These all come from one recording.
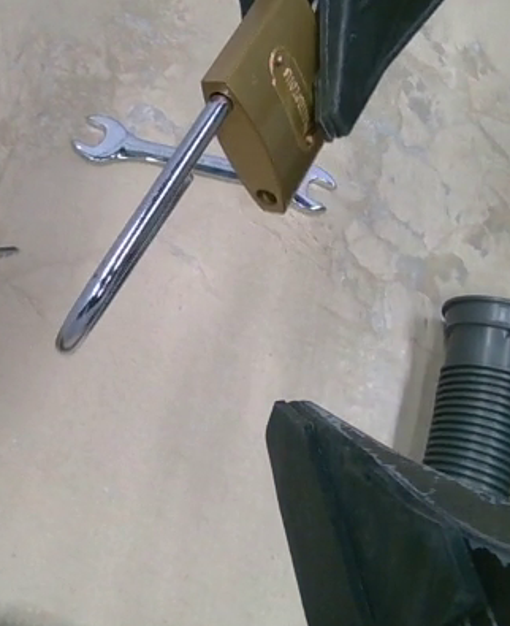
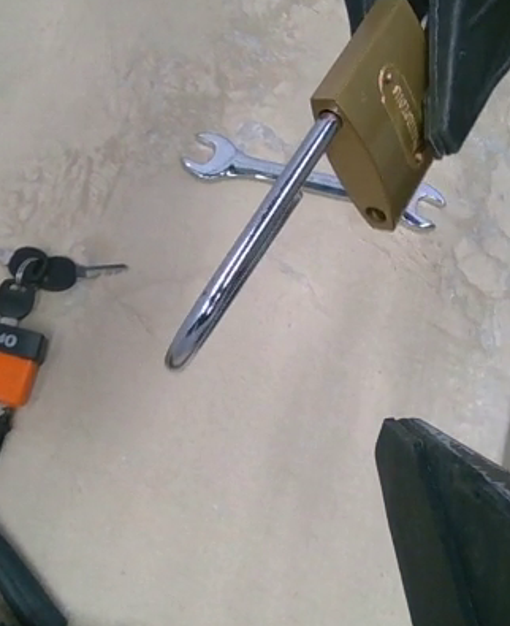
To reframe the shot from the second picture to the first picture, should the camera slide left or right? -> Right
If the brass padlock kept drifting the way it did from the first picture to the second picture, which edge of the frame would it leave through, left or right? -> Right
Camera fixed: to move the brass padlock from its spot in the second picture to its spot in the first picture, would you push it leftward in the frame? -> Yes
